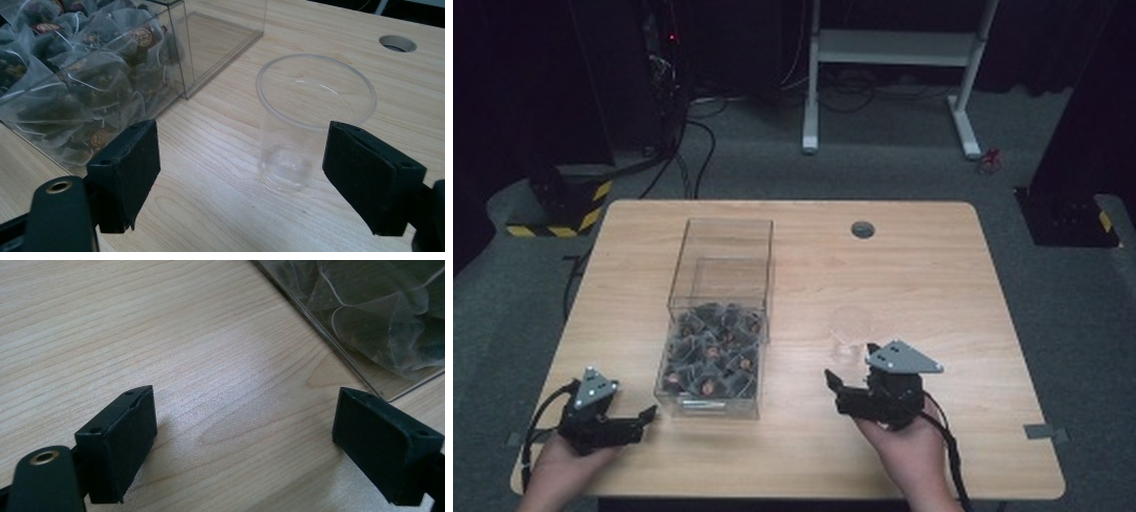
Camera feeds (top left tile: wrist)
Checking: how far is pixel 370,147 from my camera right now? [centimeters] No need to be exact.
Depth: 7 centimeters.

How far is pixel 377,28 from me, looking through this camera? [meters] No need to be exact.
Pixel 377,28 sits about 0.37 meters away.

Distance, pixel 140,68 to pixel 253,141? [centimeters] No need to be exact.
roughly 13 centimeters

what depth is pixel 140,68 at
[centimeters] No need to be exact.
Around 21 centimeters.

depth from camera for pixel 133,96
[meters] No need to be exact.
Its depth is about 0.21 meters.

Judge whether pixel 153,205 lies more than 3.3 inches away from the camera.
yes

